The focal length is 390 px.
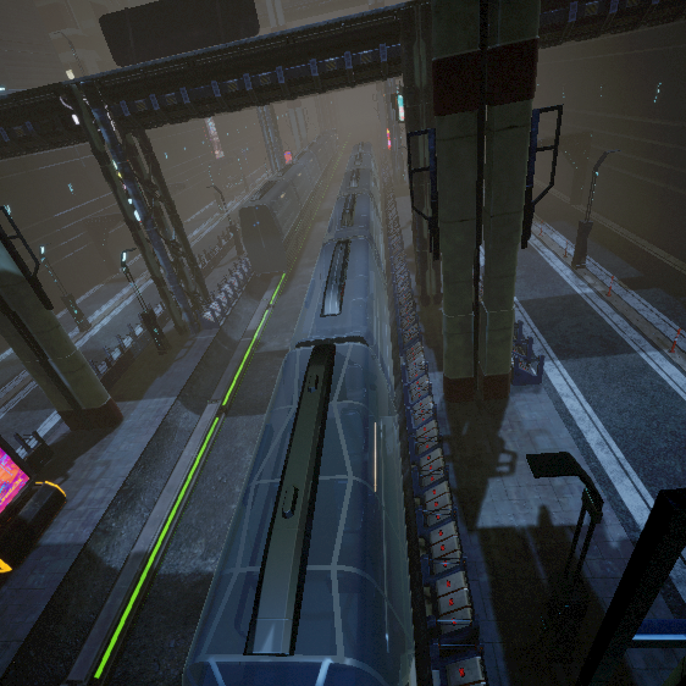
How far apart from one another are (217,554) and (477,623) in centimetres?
796

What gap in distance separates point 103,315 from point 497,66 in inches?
1083

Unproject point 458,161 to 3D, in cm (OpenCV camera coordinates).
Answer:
(287, -451, 984)

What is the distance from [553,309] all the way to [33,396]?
84.7 feet

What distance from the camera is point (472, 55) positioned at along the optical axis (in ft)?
28.4

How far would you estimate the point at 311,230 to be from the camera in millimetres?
40147

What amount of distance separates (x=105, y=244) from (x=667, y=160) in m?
39.3

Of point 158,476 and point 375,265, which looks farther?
point 375,265

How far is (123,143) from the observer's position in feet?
58.7

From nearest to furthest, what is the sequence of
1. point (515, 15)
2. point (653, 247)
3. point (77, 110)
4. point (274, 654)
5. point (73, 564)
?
point (274, 654)
point (515, 15)
point (73, 564)
point (77, 110)
point (653, 247)

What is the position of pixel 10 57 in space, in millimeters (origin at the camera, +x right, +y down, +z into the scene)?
(-33723, -28847, 40256)

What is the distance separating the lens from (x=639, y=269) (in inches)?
790

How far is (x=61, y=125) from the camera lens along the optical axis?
55.2ft

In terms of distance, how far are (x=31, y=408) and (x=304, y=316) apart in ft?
47.8

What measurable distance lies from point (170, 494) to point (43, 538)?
3816mm

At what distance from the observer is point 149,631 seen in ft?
34.0

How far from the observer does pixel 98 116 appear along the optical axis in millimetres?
16641

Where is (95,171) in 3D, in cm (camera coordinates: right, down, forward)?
(-2190, -1515, 3494)

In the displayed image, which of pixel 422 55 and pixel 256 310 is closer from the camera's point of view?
pixel 422 55

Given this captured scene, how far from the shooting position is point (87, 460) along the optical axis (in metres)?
14.9

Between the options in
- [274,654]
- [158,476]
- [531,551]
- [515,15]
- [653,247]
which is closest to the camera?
[274,654]

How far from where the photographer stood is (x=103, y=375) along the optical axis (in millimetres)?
18702

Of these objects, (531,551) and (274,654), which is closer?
(274,654)
